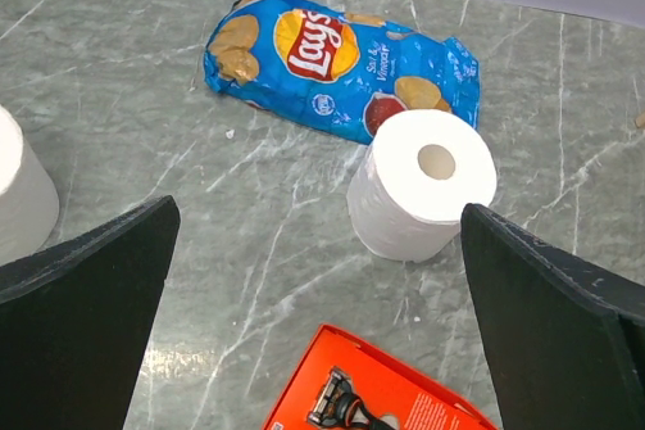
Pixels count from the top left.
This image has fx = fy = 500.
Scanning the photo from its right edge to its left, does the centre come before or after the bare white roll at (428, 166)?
after
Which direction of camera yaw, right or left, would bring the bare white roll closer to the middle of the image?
right
